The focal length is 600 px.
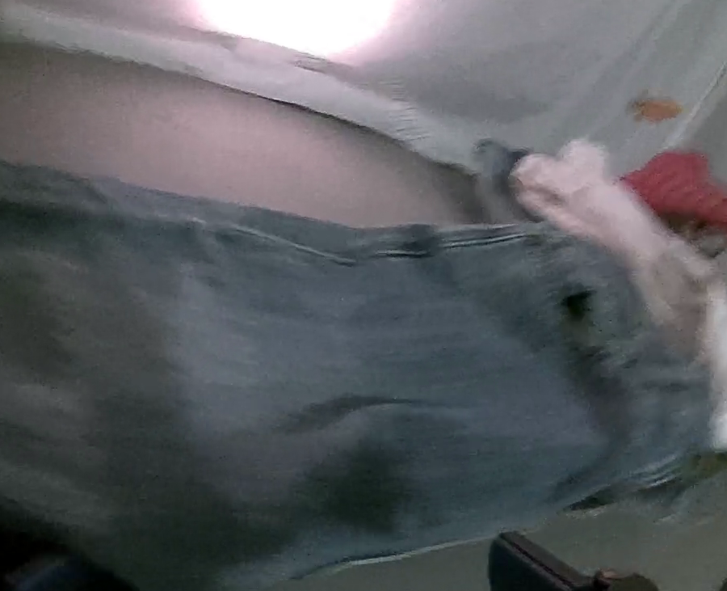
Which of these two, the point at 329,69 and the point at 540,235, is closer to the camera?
the point at 540,235

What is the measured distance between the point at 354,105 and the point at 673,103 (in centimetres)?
42.4

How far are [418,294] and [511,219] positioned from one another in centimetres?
25.1

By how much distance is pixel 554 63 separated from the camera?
655mm

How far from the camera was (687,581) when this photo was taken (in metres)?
0.317

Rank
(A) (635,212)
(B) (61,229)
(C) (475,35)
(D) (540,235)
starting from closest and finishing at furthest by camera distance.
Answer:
(B) (61,229), (D) (540,235), (A) (635,212), (C) (475,35)

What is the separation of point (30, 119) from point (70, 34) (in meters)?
0.172

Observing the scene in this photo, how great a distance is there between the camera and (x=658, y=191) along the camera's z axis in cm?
48.7

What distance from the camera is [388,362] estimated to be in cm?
27.1

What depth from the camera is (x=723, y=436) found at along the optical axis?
32.8cm

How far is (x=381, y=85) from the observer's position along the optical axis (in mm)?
646

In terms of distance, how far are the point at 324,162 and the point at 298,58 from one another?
12.9cm

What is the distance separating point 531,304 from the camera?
32.3 centimetres

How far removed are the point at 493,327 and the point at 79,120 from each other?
369mm

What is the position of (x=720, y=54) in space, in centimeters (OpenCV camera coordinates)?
(47.4, -33.8, 66.1)

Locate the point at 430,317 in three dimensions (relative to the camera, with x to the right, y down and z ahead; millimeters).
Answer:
(34, 11, 307)

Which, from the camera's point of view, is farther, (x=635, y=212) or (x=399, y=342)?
(x=635, y=212)

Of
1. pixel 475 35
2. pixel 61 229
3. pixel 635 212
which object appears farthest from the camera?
pixel 475 35

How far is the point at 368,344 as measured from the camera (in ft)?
0.924

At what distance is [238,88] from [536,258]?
16.35 inches

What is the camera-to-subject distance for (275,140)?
57.7cm

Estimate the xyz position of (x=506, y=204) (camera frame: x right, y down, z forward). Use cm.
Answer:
(13.3, -8.7, 55.2)
